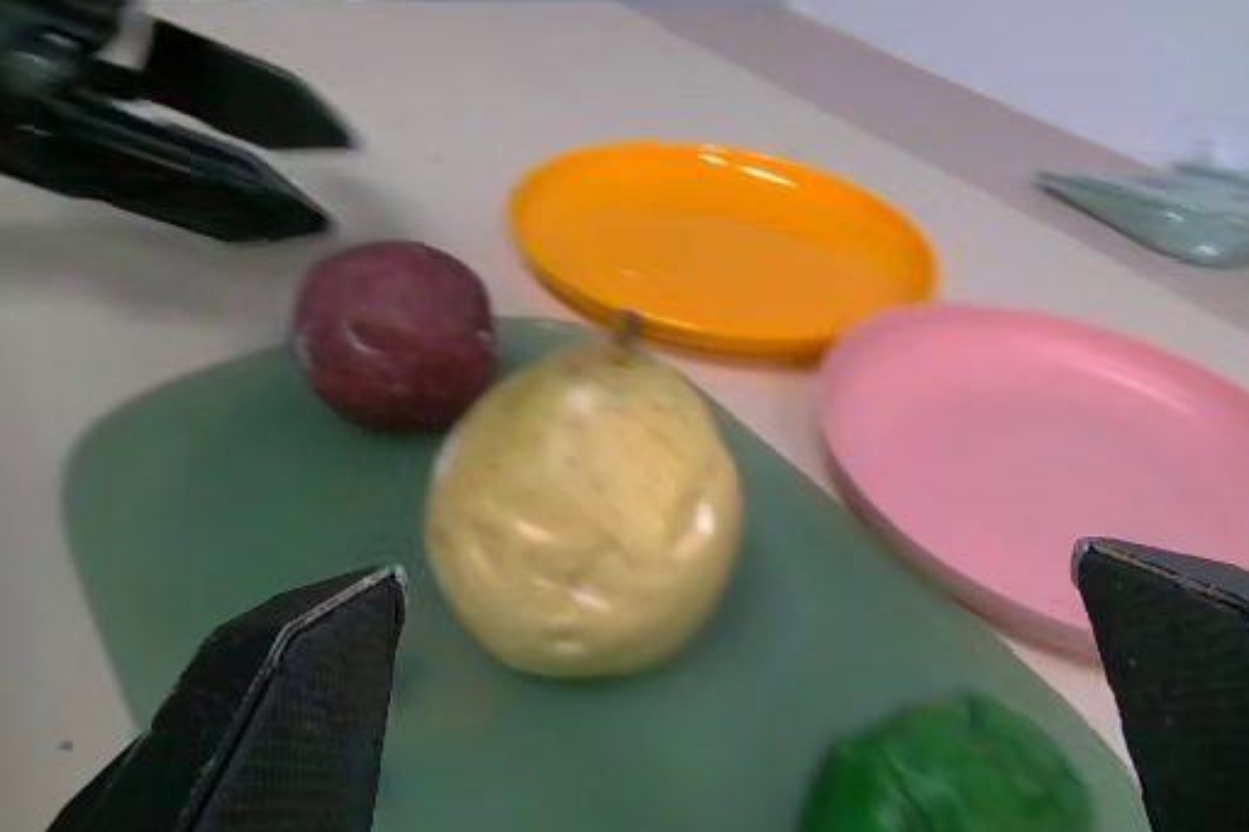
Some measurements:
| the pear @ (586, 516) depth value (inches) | 7.8 |
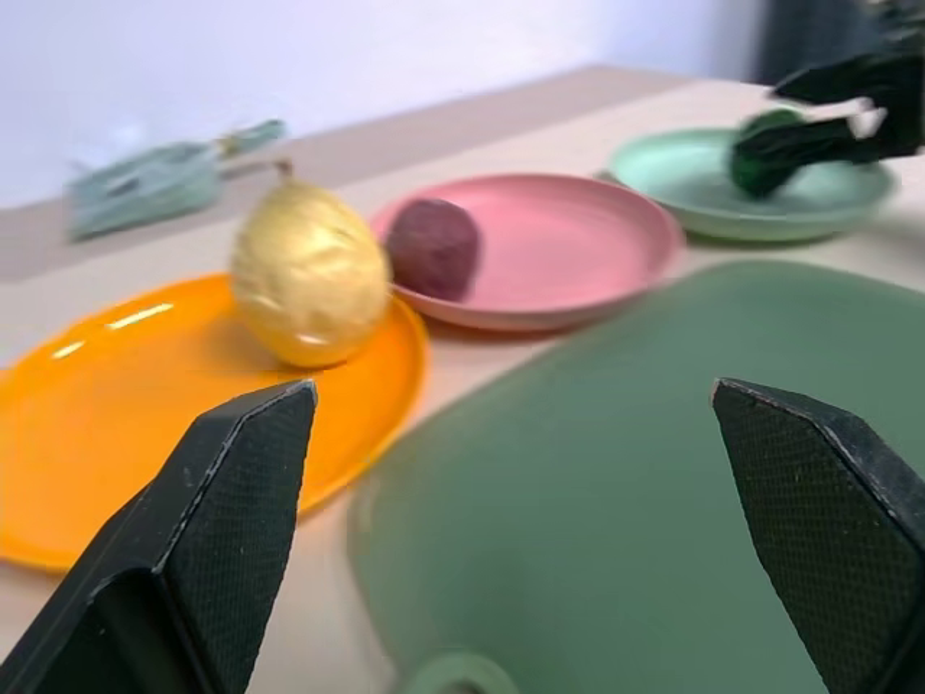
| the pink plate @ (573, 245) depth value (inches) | 14.6 |
